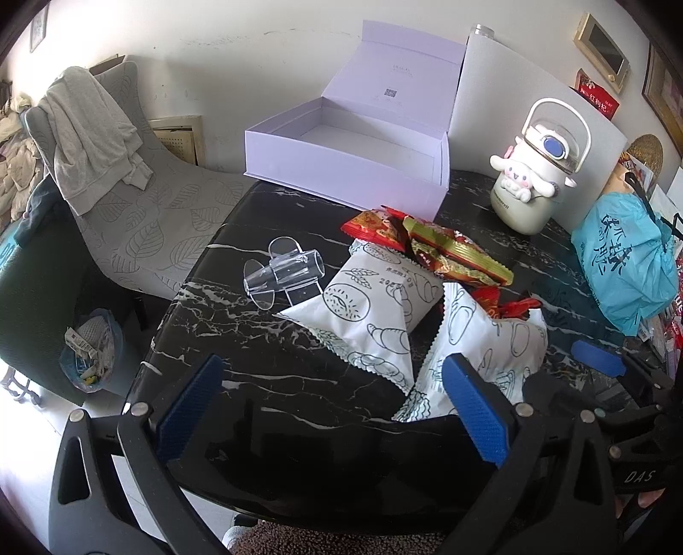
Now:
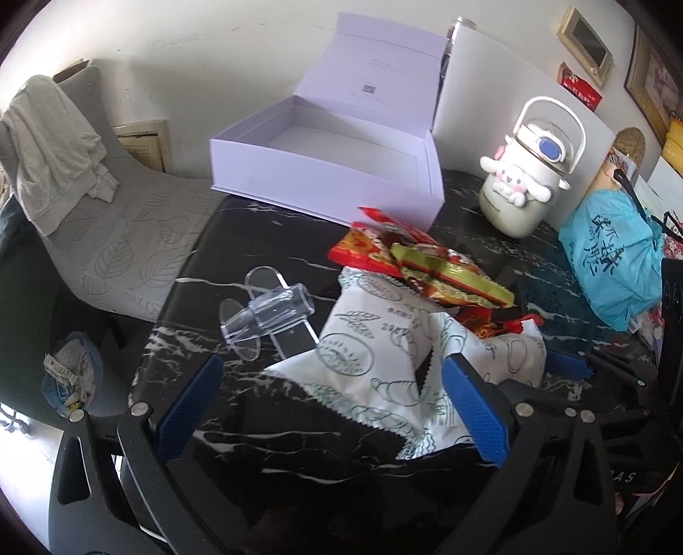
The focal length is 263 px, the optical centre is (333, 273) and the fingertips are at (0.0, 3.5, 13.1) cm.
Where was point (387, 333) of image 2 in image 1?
[384, 286]
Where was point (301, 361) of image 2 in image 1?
[308, 306]
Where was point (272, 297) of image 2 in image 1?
[289, 258]
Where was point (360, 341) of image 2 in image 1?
[360, 291]
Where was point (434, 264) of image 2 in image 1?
[440, 239]
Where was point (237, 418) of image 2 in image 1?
[247, 360]
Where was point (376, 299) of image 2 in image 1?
[377, 261]
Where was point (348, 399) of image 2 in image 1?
[347, 345]
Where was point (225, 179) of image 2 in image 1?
[256, 167]
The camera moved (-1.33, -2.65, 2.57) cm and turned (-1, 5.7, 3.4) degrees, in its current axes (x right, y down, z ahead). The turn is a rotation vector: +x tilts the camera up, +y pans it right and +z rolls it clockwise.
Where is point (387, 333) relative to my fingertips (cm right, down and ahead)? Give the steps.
In image 1: (384, 286)
Lens distortion: small
Without the rotation = (384, 286) rotated by (1, -5.7, -3.4) degrees = (358, 279)
Disparity in y = 279 − 333 = -54 px
Pixels from centre = 279 − 273 = 6 px
Depth = (focal length × move down − pixels from centre × move ahead) ÷ disparity = (263 × (-2.65) − 6 × 2.57) ÷ (-54) = (-696.95 − 15.42) ÷ (-54) = -712.37 ÷ (-54) = 13.2 cm
Right of the camera = (x − centre x) × depth ÷ focal length = (387 − 333) × 13.2 ÷ 263 = 2.7 cm
Down from the camera = (y − centre y) × depth ÷ focal length = (333 − 273) × 13.2 ÷ 263 = 3.0 cm
Offset = (right, down, depth) − fingertips = (2.7, 3.0, 13.2) − (0.0, 3.5, 13.1) = (2.7, -0.5, 0.1) cm
Is that point where the fingertips would close? maybe
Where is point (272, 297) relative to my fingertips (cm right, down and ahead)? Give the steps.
In image 1: (289, 258)
Lens distortion: small
Without the rotation = (289, 258) rotated by (1, -5.7, -3.4) degrees = (261, 256)
Disparity in y = 256 − 297 = -41 px
Pixels from centre = 256 − 273 = -17 px
Depth = (focal length × move down − pixels from centre × move ahead) ÷ disparity = (263 × (-2.65) − (-17) × 2.57) ÷ (-41) = (-696.95 − (-43.69)) ÷ (-41) = -653.26 ÷ (-41) = 15.9 cm
Right of the camera = (x − centre x) × depth ÷ focal length = (272 − 333) × 15.9 ÷ 263 = -3.7 cm
Down from the camera = (y − centre y) × depth ÷ focal length = (297 − 273) × 15.9 ÷ 263 = 1.5 cm
Offset = (right, down, depth) − fingertips = (-3.7, 1.5, 15.9) − (0.0, 3.5, 13.1) = (-3.7, -2.0, 2.8) cm
Is that point where the fingertips would close? no
